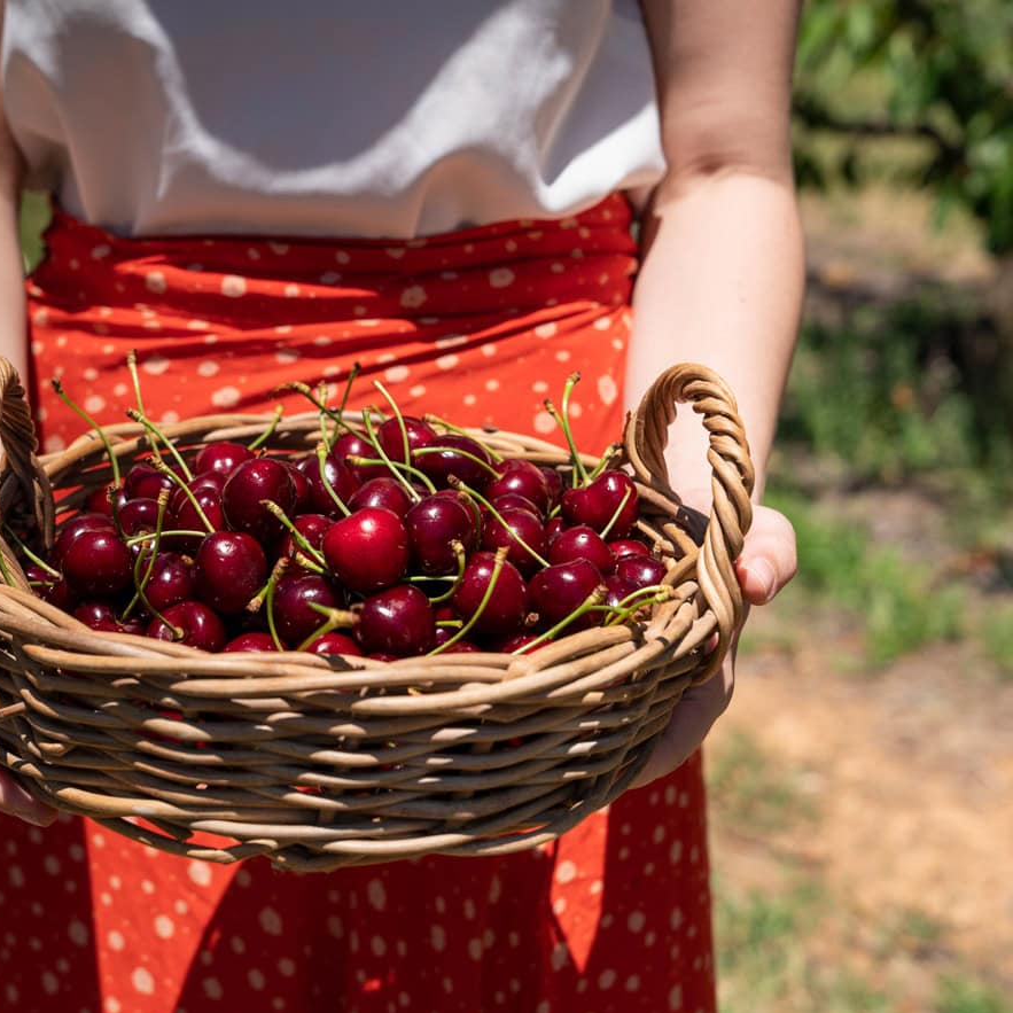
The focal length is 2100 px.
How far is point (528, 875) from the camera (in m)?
0.799
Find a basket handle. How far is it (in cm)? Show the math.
Pixel: (723, 483)
Edges: (678, 365), (719, 665)
Size in pixels = sqrt((719 - 678)^2 + (665 - 365)^2) = 303 px
Physical size ≈ 10.1 cm
Depth = focal length * physical size / size in pixels = 2100 * 10.1 / 303 = 70.0 cm
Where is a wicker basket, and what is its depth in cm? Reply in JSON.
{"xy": [325, 710], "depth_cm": 65.3}
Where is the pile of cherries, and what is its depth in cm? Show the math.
Pixel: (353, 545)
Edges: (23, 545), (646, 539)
Size in pixels = sqrt((646 - 23)^2 + (545 - 539)^2) = 623 px
Physical size ≈ 22.1 cm
Depth = focal length * physical size / size in pixels = 2100 * 22.1 / 623 = 74.5 cm
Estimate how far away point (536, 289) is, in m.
0.834
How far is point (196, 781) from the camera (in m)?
0.663
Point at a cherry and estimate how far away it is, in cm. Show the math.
Pixel: (367, 550)
Edges: (326, 562), (406, 537)
Size in pixels = sqrt((406 - 326)^2 + (562 - 537)^2) = 84 px
Physical size ≈ 2.9 cm
Depth = focal length * physical size / size in pixels = 2100 * 2.9 / 84 = 72.5 cm
